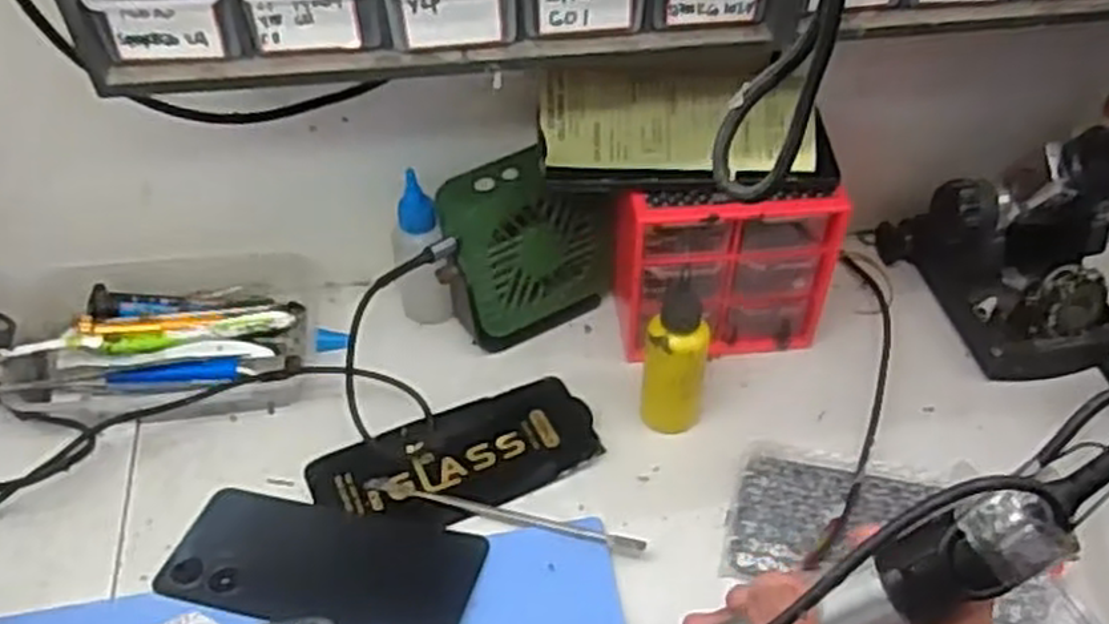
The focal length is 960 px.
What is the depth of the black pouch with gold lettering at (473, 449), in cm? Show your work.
Edges: (314, 504), (592, 415)
Physical span across the line of sight ≈ 17.0 cm
Span in pixels = √((592 - 314)² + (504 - 415)²) = 292 px
Depth = focal length · physical span / span in pixels = 960 · 17.0 / 292 = 55.9 cm
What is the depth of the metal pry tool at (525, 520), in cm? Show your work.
Edges: (371, 485), (647, 551)
Physical span across the line of sight ≈ 15.6 cm
Span in pixels = √((647 - 371)² + (551 - 485)²) = 284 px
Depth = focal length · physical span / span in pixels = 960 · 15.6 / 284 = 52.7 cm
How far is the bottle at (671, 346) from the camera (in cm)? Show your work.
Edges: (684, 277), (666, 435)
Physical span across the line of sight ≈ 9.1 cm
Span in pixels = √((684 - 666)² + (435 - 277)²) = 159 px
Depth = focal length · physical span / span in pixels = 960 · 9.1 / 159 = 54.9 cm
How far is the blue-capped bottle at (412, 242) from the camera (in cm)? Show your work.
Edges: (407, 169), (432, 325)
Physical span across the line of sight ≈ 9.7 cm
Span in pixels = √((432 - 407)² + (325 - 169)²) = 158 px
Depth = focal length · physical span / span in pixels = 960 · 9.7 / 158 = 58.9 cm
